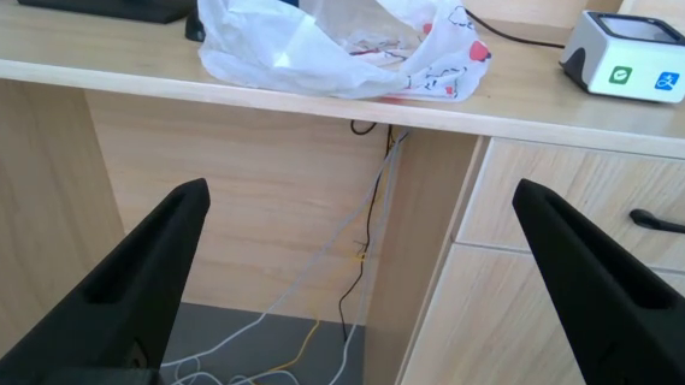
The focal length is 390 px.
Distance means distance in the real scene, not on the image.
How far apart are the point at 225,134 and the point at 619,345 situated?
0.917 m

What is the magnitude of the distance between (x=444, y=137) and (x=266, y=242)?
2.347 feet

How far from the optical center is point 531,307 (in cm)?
48.4

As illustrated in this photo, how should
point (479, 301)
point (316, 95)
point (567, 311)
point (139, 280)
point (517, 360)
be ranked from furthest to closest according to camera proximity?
point (517, 360) → point (479, 301) → point (316, 95) → point (567, 311) → point (139, 280)

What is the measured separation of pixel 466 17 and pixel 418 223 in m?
0.290

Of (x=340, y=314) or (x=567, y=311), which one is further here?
(x=340, y=314)

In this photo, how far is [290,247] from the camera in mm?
1097

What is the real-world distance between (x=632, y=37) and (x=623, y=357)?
0.448 m

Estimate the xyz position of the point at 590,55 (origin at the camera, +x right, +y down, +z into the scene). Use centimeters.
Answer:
(27.1, -14.9, 43.5)

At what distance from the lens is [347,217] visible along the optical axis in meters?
1.017

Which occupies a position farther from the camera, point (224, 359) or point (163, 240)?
point (224, 359)

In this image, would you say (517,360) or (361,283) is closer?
(517,360)

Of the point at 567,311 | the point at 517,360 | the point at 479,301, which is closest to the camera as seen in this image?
the point at 567,311

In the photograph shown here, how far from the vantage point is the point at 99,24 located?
0.491 m

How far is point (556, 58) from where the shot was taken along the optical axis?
0.548 m

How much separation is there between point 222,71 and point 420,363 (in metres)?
0.472

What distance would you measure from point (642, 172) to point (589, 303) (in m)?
0.361

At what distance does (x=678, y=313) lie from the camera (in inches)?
3.15

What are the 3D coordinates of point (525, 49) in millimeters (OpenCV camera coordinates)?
(264, -205, 574)

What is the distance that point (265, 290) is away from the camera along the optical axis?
47.61 inches

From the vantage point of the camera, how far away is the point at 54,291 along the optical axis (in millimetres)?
880

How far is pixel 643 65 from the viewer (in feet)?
1.343

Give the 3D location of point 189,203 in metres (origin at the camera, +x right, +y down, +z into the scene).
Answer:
(-0.044, 0.004, 0.112)
